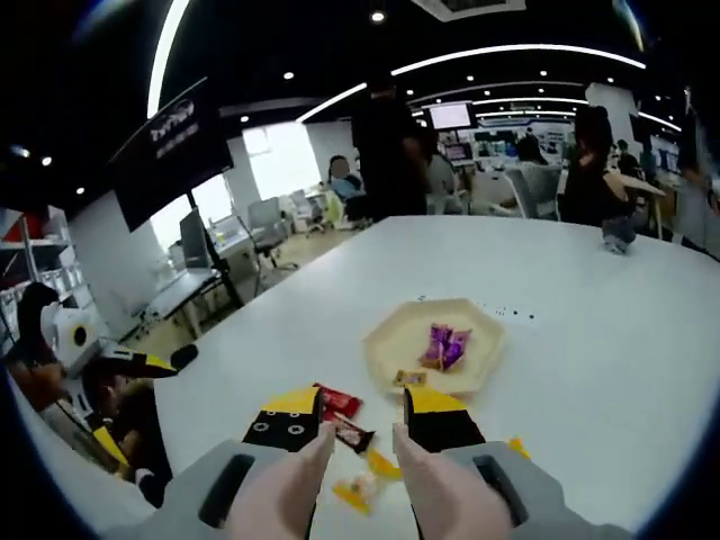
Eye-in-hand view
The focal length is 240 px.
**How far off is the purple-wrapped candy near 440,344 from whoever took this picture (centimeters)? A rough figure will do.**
Roughly 33cm from the viewpoint.

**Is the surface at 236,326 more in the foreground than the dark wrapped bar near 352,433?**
nope

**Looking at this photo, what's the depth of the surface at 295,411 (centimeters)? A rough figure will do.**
The surface at 295,411 sits about 7cm away.

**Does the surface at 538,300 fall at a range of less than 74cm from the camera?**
yep

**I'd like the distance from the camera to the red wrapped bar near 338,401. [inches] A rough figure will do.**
About 12in.

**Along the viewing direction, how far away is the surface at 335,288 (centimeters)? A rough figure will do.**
Roughly 63cm from the viewpoint.

